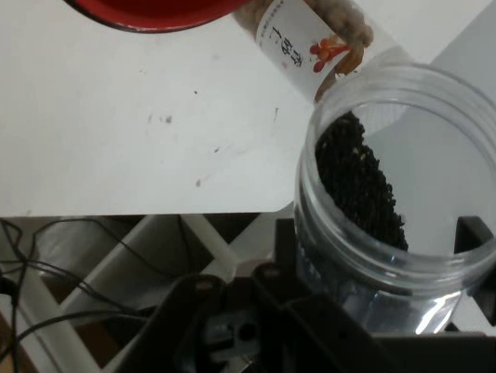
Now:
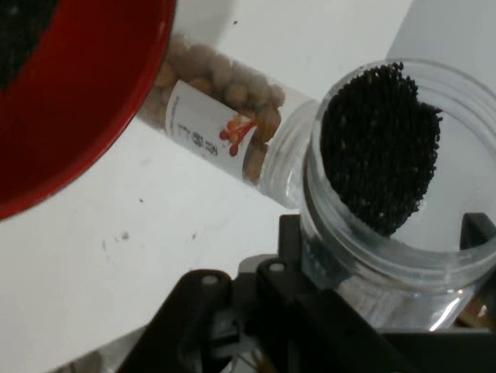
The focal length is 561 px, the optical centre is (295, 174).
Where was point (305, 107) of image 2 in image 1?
[396, 51]
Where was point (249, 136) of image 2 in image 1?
[339, 58]
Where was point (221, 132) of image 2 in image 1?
[312, 46]
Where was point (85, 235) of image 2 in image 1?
[141, 101]
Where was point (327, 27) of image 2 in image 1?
[404, 5]
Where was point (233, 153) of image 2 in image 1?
[317, 69]
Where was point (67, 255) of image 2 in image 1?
[119, 113]
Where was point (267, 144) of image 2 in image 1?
[352, 70]
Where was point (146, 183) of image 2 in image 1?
[207, 78]
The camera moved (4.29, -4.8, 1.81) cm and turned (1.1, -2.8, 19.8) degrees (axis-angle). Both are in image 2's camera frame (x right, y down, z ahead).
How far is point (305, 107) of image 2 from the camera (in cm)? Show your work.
Match in image 1: (396, 51)
Lens distortion: small
Corrected for the turn = (396, 51) rotated by (-1.1, 2.8, -19.8) degrees = (377, 29)
Disparity in y = 29 - 107 = -78 px
Pixels from centre = 29 - 174 = -145 px
Depth = (focal length × move down - pixels from centre × move ahead) / disparity = (561 × (-4.8) - (-145) × 1.81) / (-78) = (-2692.8 - (-262.45)) / (-78) = -2430.35 / (-78) = 31.2 cm
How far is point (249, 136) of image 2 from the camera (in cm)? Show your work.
Match in image 1: (339, 58)
Lens distortion: small
Corrected for the turn = (339, 58) rotated by (-1.1, 2.8, -19.8) degrees = (326, 56)
Disparity in y = 56 - 136 = -80 px
Pixels from centre = 56 - 174 = -118 px
Depth = (focal length × move down - pixels from centre × move ahead) / disparity = (561 × (-4.8) - (-118) × 1.81) / (-80) = (-2692.8 - (-213.58)) / (-80) = -2479.22 / (-80) = 31.0 cm
